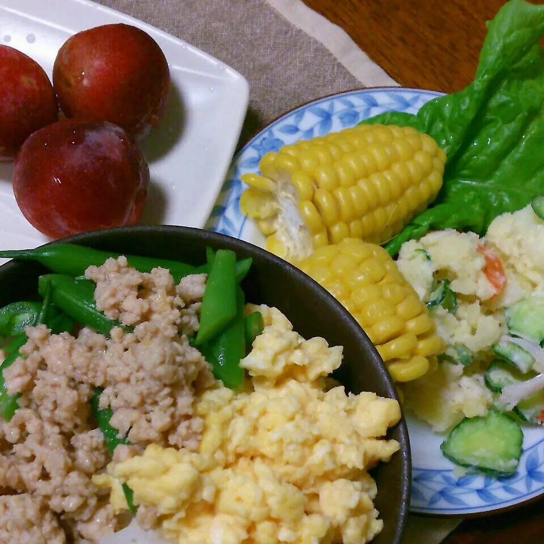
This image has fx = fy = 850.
What's the depth of the shiny red fruit skin near (80,178) in this frame?
It's about 30.8 cm away.
Looking at this photo, what's the depth of the corn kernel near (408,369)?
It's 29.4 cm away.
Depth to the green bean near (111,437), please.
It's 24.8 cm away.
closest to cam between pixel (351,65) and the corn on the cob near (343,187)?
The nearer one is the corn on the cob near (343,187).
So how far away from us is the sliced cucumber near (485,443) in this picture?
It's roughly 30.8 cm from the lens.
